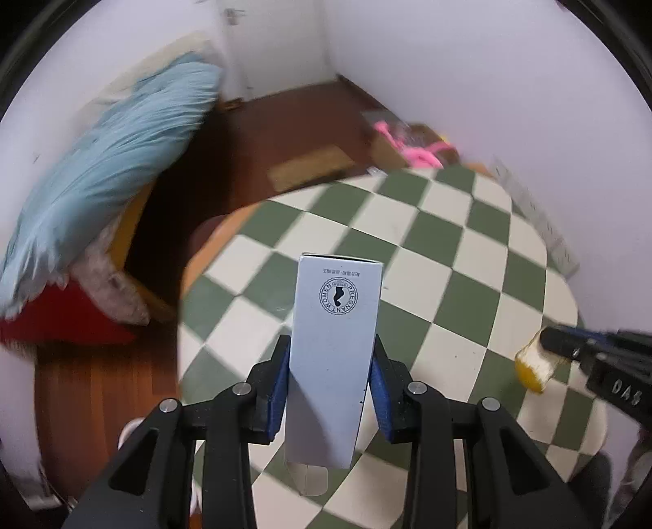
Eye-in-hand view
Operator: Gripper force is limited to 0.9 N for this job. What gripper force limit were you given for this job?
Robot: 0.9 N
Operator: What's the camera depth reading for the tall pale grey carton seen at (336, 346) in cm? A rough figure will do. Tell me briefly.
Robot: The depth is 10 cm.
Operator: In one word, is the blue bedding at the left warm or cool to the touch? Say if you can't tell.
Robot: Unknown
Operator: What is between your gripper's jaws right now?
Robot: A tall white box
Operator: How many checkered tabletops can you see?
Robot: Just one
